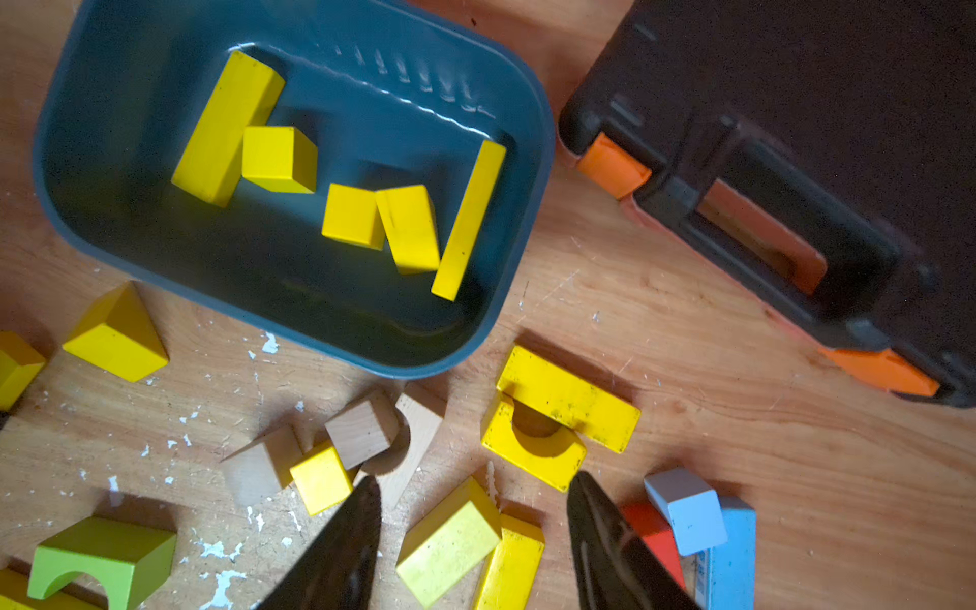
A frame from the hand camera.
**Gripper needs to line up with the black tool case located at column 811, row 104. Right or left?**
Right

**Which vertical direction in the frame gets the black tool case located at column 811, row 104 over to the paler yellow block located at column 587, row 409?**
Down

**Please determine whether the red block located at column 642, row 515 is within 40 centimeters of the gripper's fingertips in straight-line distance.**
Yep

**What direction should the gripper shift laterally to get closer to the paler yellow block located at column 587, row 409?**
Right

**Given that the yellow bar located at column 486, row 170 won't move, must the black tool case located at column 811, row 104 go left or right to reach it?**
Left

**vertically in the picture, does the red block located at column 642, row 515 go down or up to reach the yellow bar?**
Up

